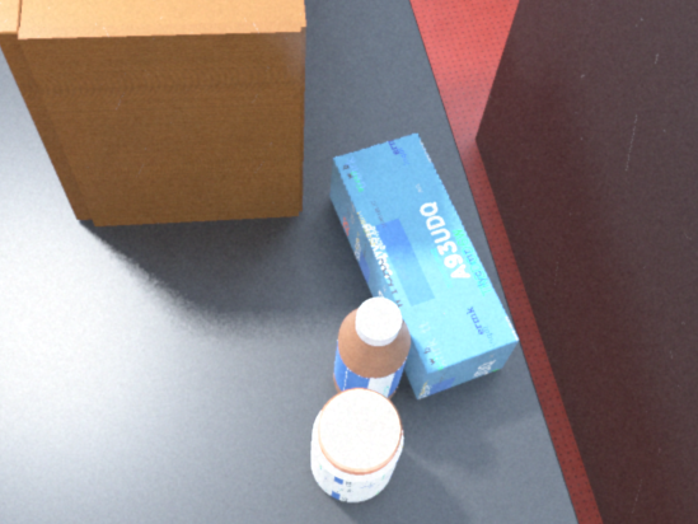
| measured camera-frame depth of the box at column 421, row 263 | 71.4 cm |
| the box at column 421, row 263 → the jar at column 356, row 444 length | 16.0 cm |
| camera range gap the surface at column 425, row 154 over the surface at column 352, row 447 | 13.7 cm |
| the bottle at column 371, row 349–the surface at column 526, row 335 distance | 104.5 cm |
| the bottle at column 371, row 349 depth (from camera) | 63.8 cm |
